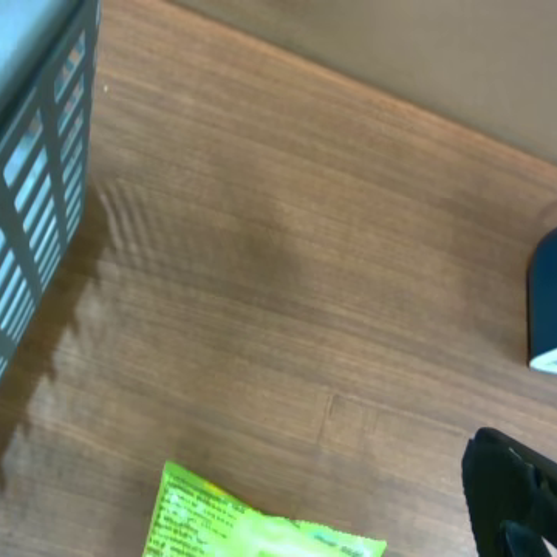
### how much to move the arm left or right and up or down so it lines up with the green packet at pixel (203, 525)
left by 7 millimeters, down by 201 millimeters

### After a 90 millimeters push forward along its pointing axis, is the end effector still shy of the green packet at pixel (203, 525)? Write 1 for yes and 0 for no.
1

